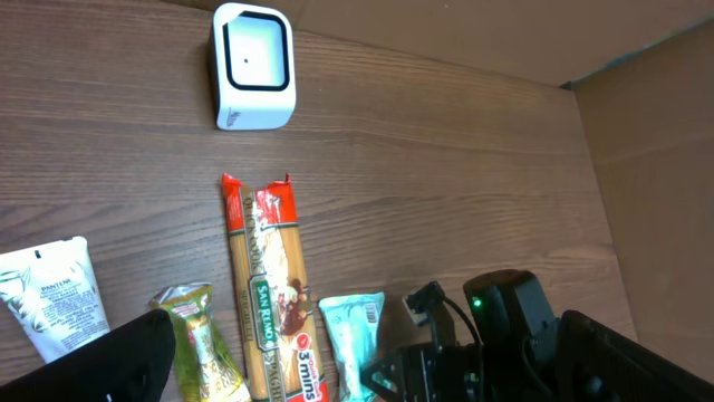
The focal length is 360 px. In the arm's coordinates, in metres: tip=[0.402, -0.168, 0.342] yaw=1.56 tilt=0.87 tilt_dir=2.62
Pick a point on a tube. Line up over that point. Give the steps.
Tube: pixel (48, 280)
Going straight down, the gripper lands at: (199, 309)
Gap right in the picture ≈ -0.121 m
Gap up in the picture ≈ 0.023 m
Picture right, in the arm's axes = (cos(yaw), sin(yaw)) = (cos(1.56), sin(1.56)) = (0.011, 1.000)
Picture up, in the arm's axes = (-sin(yaw), cos(yaw)) = (-1.000, 0.011)
Move = gap right × picture right + gap up × picture up = -0.121 × (0.011, 1.000) + 0.023 × (-1.000, 0.011) = (-0.024, -0.121) m
Target = tip + move = (0.402, -0.168) + (-0.024, -0.121) = (0.378, -0.289) m
Distance to move = √((-0.024)² + (-0.121)²) = 0.123 m
Lined up already (within 0.02 m)? 0.123 ≥ 0.02, so no
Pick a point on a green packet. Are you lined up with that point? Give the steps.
Green packet: pixel (212, 383)
Going straight down, the gripper lands at: (199, 309)
Gap right in the picture ≈ 0.019 m
Gap up in the picture ≈ -0.066 m
Picture right, in the arm's axes = (cos(yaw), sin(yaw)) = (cos(1.56), sin(1.56)) = (0.011, 1.000)
Picture up, in the arm's axes = (-sin(yaw), cos(yaw)) = (-1.000, 0.011)
Move = gap right × picture right + gap up × picture up = 0.019 × (0.011, 1.000) + (-0.066) × (-1.000, 0.011) = (0.066, 0.018) m
Target = tip + move = (0.402, -0.168) + (0.066, 0.018) = (0.468, -0.150) m
Distance to move = √(0.066² + 0.018²) = 0.068 m
Lined up (within 0.02 m)? 0.068 ≥ 0.02, so no
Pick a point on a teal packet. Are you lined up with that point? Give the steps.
Teal packet: pixel (350, 312)
Going straight down, the gripper lands at: (199, 309)
Gap right in the picture ≈ 0.180 m
Gap up in the picture ≈ -0.003 m
Picture right, in the arm's axes = (cos(yaw), sin(yaw)) = (cos(1.56), sin(1.56)) = (0.011, 1.000)
Picture up, in the arm's axes = (-sin(yaw), cos(yaw)) = (-1.000, 0.011)
Move = gap right × picture right + gap up × picture up = 0.180 × (0.011, 1.000) + (-0.003) × (-1.000, 0.011) = (0.005, 0.180) m
Target = tip + move = (0.402, -0.168) + (0.005, 0.180) = (0.407, 0.012) m
Distance to move = √(0.005² + 0.180²) = 0.180 m
Lined up (within 0.02 m)? 0.180 ≥ 0.02, so no
